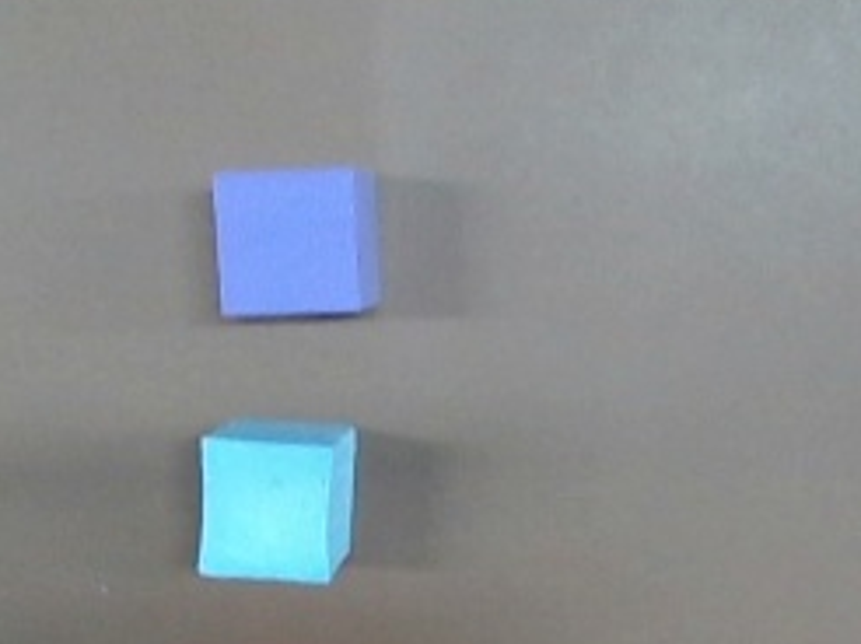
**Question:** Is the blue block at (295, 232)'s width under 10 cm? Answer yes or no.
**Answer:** Yes

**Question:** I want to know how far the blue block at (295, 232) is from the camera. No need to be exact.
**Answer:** 57 cm

